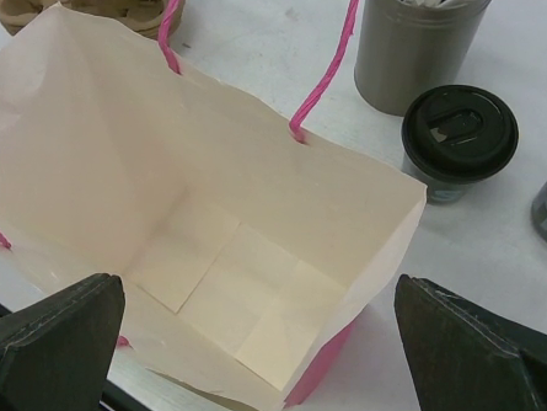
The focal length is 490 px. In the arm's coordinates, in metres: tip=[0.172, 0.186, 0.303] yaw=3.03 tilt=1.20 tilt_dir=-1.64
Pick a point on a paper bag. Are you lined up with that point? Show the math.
Paper bag: pixel (250, 240)
Where the gripper would land, going straight down: (289, 333)
Offset right in the image: about -0.037 m
Offset up in the image: about 0.089 m
Image right, in the arm's axes = (cos(yaw), sin(yaw)) = (cos(3.03), sin(3.03)) = (-0.994, 0.111)
Image up, in the arm's axes = (-sin(yaw), cos(yaw)) = (-0.111, -0.994)
Move = offset right * image right + offset up * image up = -0.037 * (-0.994, 0.111) + 0.089 * (-0.111, -0.994) = (0.027, -0.093) m
Target = tip + move = (0.172, 0.186) + (0.027, -0.093) = (0.199, 0.093) m
Length of the move = sqrt(0.027^2 + (-0.093)^2) = 0.097 m
Lined up (within 0.02 m)? 0.097 >= 0.02, so no
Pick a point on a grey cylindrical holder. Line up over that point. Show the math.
Grey cylindrical holder: pixel (413, 48)
Where the gripper would land, going straight down: (289, 333)
Offset right in the image: about 0.114 m
Offset up in the image: about 0.226 m
Image right, in the arm's axes = (cos(yaw), sin(yaw)) = (cos(3.03), sin(3.03)) = (-0.994, 0.111)
Image up, in the arm's axes = (-sin(yaw), cos(yaw)) = (-0.111, -0.994)
Move = offset right * image right + offset up * image up = 0.114 * (-0.994, 0.111) + 0.226 * (-0.111, -0.994) = (-0.138, -0.212) m
Target = tip + move = (0.172, 0.186) + (-0.138, -0.212) = (0.034, -0.026) m
Length of the move = sqrt((-0.138)^2 + (-0.212)^2) = 0.253 m
Lined up before moving (within 0.02 m)? 0.253 >= 0.02, so no
